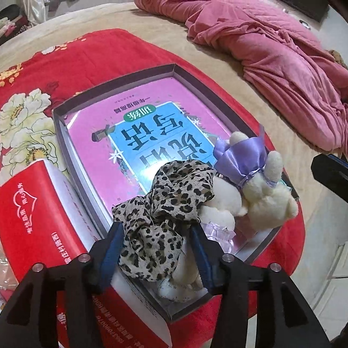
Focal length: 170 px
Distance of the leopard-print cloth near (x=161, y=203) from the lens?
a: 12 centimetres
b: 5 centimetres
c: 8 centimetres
a
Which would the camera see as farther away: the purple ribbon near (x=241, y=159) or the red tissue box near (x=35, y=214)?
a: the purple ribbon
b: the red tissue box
a
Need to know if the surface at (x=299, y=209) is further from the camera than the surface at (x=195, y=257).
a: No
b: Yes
b
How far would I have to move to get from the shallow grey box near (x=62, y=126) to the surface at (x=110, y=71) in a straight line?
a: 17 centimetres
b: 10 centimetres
a
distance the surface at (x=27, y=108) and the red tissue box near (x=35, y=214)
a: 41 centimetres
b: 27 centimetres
b
